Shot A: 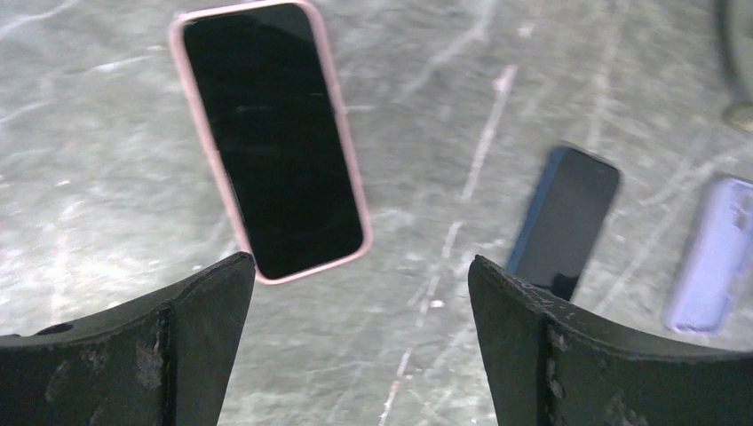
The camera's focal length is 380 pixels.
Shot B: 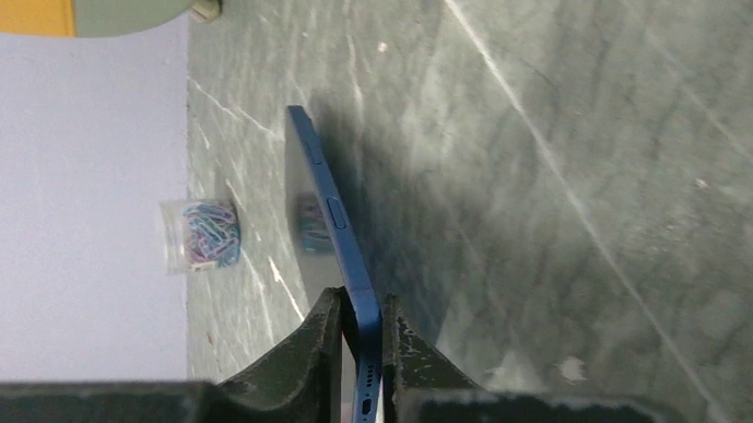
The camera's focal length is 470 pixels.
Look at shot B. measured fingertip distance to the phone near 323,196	41 mm
